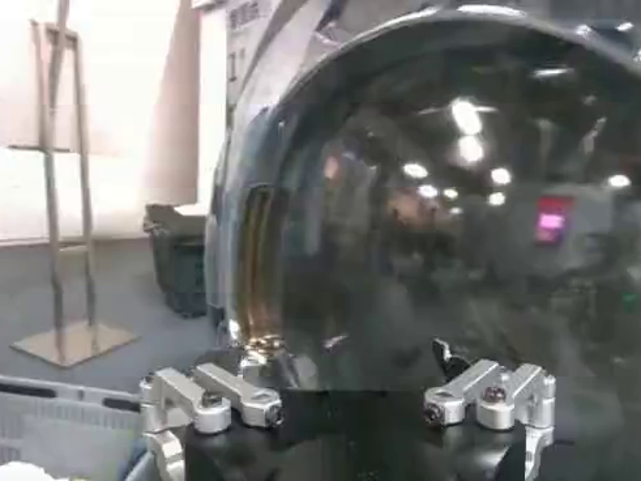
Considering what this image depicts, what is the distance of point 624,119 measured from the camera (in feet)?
0.733

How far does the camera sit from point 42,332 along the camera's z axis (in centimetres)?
155.4

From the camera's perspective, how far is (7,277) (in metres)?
2.228

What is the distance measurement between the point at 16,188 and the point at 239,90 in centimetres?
330.5

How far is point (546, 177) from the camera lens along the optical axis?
27.5cm

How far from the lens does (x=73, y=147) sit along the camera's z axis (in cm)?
149.2

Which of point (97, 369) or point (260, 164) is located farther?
point (97, 369)

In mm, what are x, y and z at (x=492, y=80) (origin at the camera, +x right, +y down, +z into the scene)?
(110, -102, 276)

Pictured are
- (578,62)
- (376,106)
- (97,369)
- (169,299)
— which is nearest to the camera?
(578,62)

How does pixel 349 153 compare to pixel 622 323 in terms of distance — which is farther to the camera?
pixel 349 153

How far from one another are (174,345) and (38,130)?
2.708ft

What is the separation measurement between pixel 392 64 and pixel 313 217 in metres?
0.171

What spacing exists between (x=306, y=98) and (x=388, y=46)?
0.093m

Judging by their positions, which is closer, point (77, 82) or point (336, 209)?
point (336, 209)

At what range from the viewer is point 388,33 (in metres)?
0.298

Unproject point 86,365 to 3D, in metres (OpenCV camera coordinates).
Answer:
(-0.727, 0.387, 1.328)

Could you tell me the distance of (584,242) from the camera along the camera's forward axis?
10.39 inches

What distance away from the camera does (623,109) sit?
0.222 meters

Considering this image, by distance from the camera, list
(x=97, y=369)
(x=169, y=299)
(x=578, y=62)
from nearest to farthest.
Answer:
(x=578, y=62)
(x=97, y=369)
(x=169, y=299)

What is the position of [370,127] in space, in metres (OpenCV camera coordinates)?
(0.042, -0.095, 0.367)

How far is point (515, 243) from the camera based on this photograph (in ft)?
0.982

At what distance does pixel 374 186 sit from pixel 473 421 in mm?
271

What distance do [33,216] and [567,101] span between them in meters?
3.660
